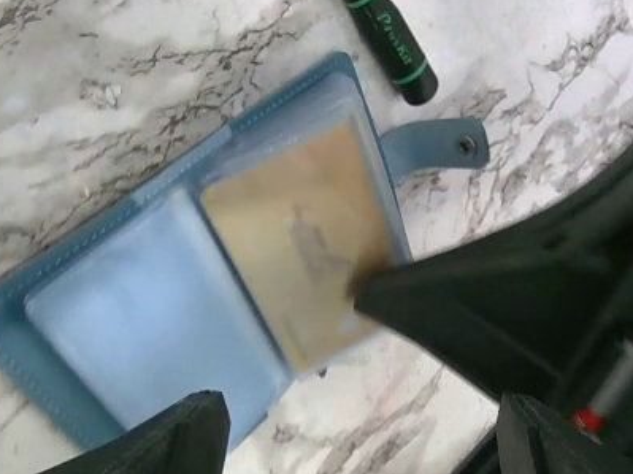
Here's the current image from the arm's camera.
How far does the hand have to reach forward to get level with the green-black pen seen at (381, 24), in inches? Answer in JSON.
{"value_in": 5.9}
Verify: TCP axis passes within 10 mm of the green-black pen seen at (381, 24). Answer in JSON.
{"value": false}
